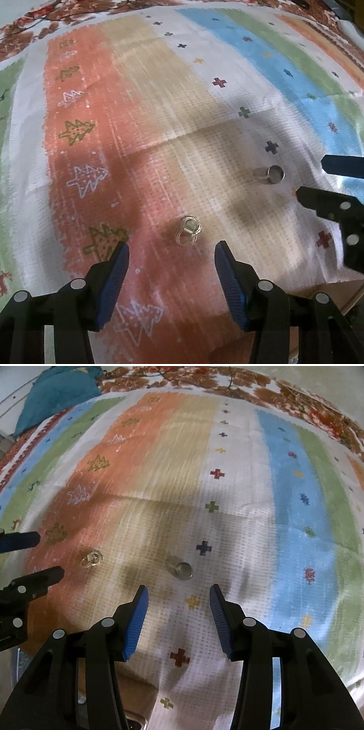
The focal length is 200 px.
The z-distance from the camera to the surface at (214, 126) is 22 cm.
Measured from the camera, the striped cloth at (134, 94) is 24 cm away.
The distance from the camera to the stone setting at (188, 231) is 17 cm.
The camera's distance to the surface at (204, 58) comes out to 28 cm.
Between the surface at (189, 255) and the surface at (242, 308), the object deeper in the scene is the surface at (189, 255).
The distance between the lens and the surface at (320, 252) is 16 cm.
